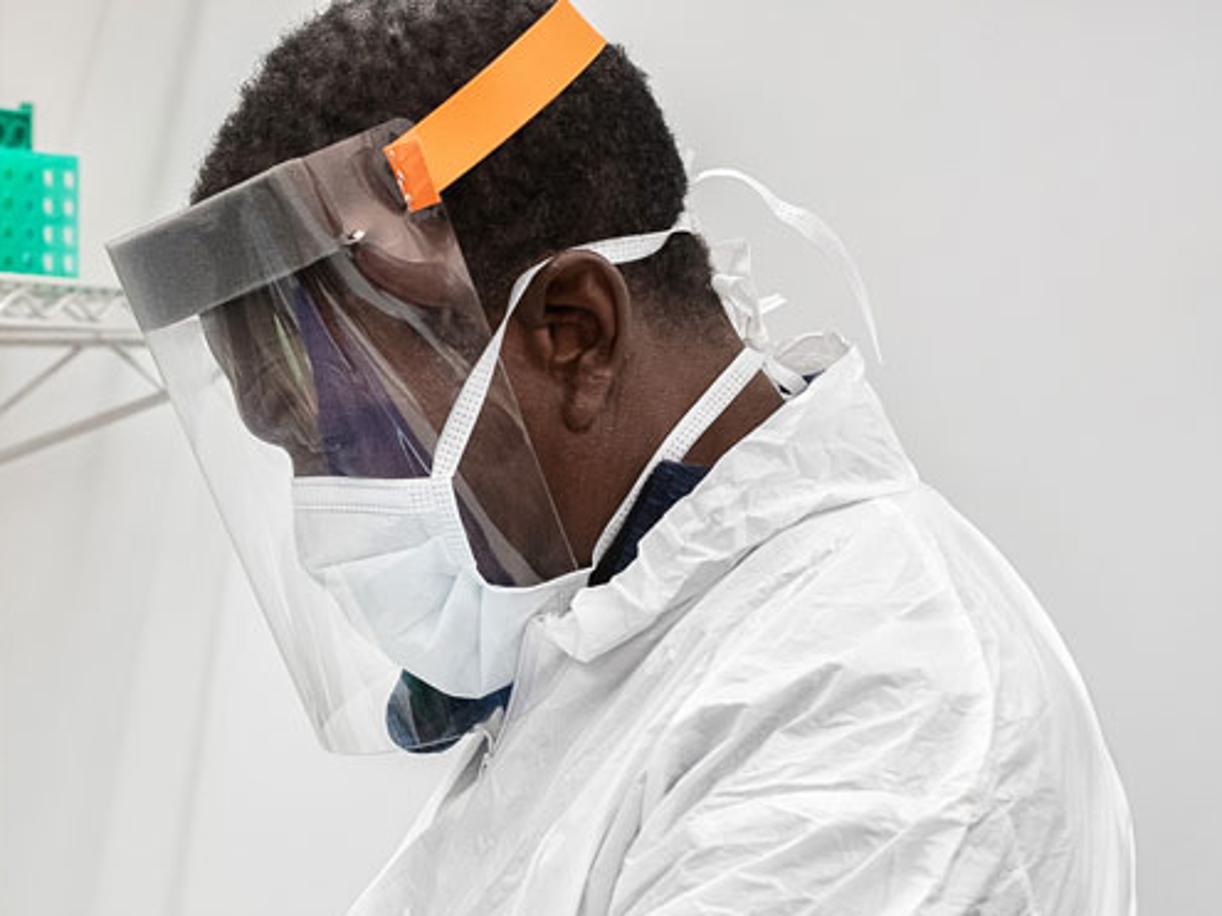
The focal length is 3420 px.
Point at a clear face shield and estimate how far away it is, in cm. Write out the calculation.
Pixel: (351, 428)
Edges: (262, 176), (453, 695)
Apparent span = √((453 − 262)² + (695 − 176)²) = 553 px
Actual span ≈ 24.2 cm
Distance = focal length × actual span / apparent span = 3420 × 24.2 / 553 = 149.7 cm
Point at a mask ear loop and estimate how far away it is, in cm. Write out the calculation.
Pixel: (741, 265)
Edges: (689, 181), (882, 356)
Apparent span = √((882 − 689)² + (356 − 181)²) = 261 px
Actual span ≈ 11.7 cm
Distance = focal length × actual span / apparent span = 3420 × 11.7 / 261 = 153.3 cm
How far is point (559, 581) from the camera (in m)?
1.504
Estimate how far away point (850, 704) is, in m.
1.355
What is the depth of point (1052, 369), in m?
2.041
